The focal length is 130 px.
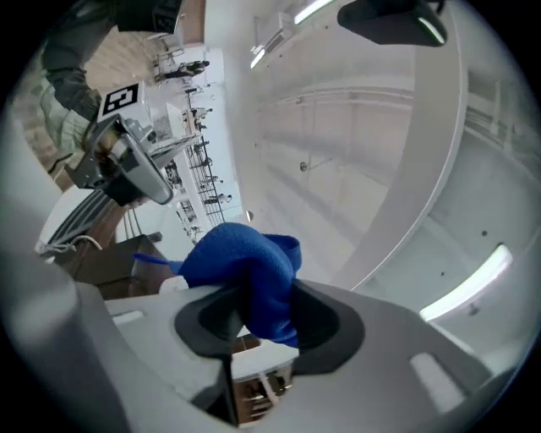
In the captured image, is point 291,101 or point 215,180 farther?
point 215,180

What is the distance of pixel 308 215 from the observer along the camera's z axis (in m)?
3.864

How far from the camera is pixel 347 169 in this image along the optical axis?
2254mm

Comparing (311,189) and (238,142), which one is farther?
(238,142)

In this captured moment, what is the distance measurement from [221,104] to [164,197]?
25.082 feet

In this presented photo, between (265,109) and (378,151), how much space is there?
14.444ft

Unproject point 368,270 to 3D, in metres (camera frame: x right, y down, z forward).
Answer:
(0.714, 0.405, 0.756)

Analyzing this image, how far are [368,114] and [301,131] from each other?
1895mm

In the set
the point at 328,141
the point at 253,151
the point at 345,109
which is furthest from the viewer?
the point at 253,151

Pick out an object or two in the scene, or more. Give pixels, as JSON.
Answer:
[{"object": "cloth", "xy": [250, 271]}]

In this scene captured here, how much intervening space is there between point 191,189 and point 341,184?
22.122 feet

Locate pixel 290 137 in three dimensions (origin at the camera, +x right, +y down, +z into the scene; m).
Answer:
(0.617, -2.388, 3.560)

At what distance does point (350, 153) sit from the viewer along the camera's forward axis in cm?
207.5

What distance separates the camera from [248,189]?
272.91 inches

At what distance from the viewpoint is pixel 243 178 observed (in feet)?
21.909

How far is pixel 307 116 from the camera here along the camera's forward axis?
8.708 ft

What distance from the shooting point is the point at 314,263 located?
404.6 cm

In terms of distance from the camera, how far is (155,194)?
0.130m
